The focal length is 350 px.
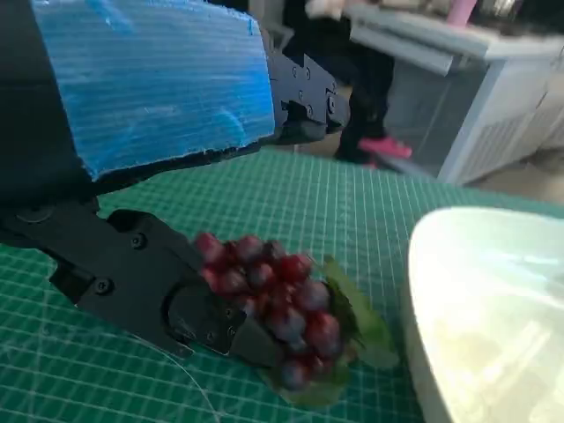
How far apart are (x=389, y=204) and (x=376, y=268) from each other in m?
0.104

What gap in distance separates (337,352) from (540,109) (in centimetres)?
264.3

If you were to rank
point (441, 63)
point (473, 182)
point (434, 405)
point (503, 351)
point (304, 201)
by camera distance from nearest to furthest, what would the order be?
point (434, 405) → point (503, 351) → point (304, 201) → point (441, 63) → point (473, 182)

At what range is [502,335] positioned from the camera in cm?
24.7

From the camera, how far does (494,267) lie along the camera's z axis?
293 millimetres

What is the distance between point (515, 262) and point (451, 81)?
5.075ft

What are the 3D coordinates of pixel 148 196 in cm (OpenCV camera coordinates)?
(-12.1, -1.6, 31.6)

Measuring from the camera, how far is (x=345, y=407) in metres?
0.188

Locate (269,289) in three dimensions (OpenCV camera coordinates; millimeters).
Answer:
(-6, 42, 191)

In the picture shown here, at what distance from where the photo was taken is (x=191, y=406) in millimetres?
178

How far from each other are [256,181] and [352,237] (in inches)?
4.59

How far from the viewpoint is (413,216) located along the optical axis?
0.355 metres

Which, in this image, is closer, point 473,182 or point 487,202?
point 487,202

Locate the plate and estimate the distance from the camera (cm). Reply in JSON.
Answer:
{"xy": [493, 300], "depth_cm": 27.1}

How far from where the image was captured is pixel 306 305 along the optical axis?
0.184m

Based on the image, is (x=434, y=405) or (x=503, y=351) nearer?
(x=434, y=405)

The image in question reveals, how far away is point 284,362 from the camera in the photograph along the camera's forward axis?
0.610 ft

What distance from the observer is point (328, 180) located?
0.386 m
